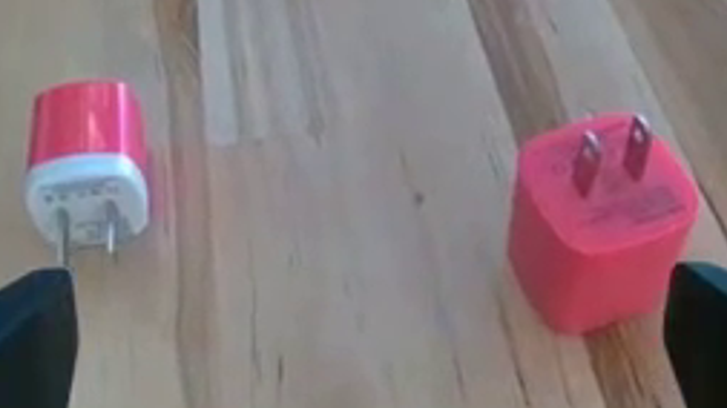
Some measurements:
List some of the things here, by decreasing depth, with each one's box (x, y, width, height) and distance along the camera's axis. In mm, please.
1. red white usb charger: [26, 80, 126, 184], 236 mm
2. pink power adapter: [509, 115, 189, 218], 203 mm

